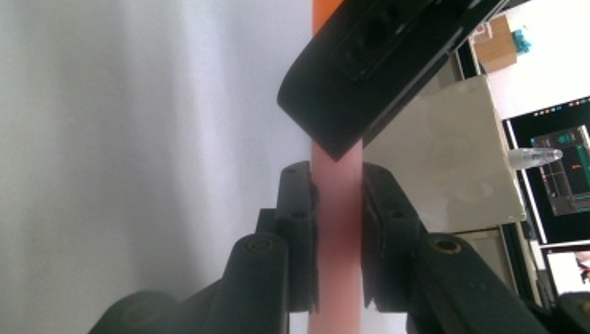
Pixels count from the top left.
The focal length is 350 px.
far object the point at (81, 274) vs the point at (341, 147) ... the point at (81, 274)
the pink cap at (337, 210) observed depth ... 3.5 in
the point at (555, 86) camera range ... 93.6 in
